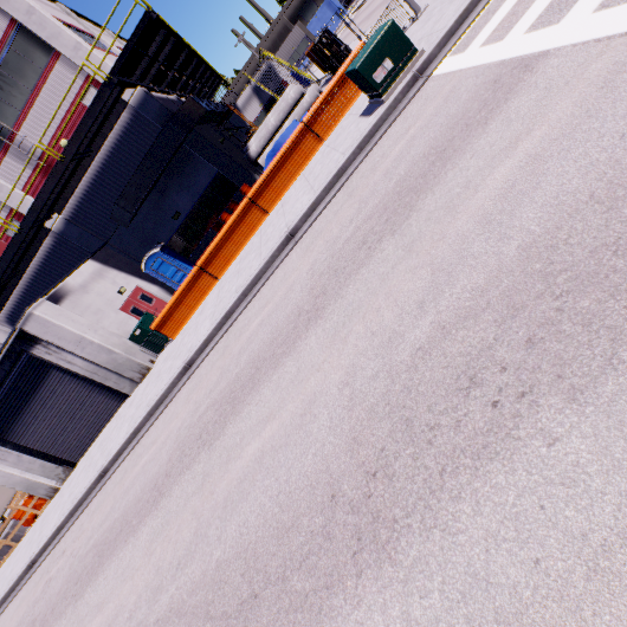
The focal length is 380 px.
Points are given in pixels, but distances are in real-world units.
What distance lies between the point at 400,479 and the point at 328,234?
586cm

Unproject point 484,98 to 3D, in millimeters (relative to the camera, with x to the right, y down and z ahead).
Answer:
(2678, -3354, 5529)

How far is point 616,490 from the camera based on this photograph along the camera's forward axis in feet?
6.46

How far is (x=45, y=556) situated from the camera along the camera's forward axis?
14.0 m

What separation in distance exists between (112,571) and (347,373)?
668 cm

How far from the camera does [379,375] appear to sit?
4159mm

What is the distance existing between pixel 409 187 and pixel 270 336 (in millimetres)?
3884

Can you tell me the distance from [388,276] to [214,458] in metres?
4.29

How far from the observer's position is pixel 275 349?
280 inches

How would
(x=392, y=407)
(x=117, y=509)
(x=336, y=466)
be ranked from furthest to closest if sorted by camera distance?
(x=117, y=509), (x=336, y=466), (x=392, y=407)

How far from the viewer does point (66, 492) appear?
1679cm

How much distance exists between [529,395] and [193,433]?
7.27 m

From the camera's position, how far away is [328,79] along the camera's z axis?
2689cm

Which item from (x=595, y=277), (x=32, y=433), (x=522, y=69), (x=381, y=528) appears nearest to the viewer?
(x=595, y=277)

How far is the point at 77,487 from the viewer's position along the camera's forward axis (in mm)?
15201

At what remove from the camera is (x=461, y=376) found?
3.21 meters

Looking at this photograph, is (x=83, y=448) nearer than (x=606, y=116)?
No

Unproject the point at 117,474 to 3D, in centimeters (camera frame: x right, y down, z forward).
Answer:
(-580, 479, 1212)

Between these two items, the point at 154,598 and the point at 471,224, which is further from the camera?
the point at 154,598

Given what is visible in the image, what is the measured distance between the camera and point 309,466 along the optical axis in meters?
4.36

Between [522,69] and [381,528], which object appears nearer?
[381,528]

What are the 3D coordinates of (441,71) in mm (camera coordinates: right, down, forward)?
(2840, -5329, 7827)

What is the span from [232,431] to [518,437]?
511cm
